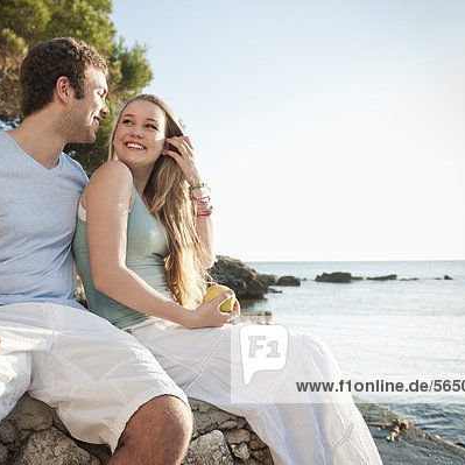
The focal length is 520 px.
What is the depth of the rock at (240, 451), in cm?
227.7
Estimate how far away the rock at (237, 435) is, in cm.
228.1
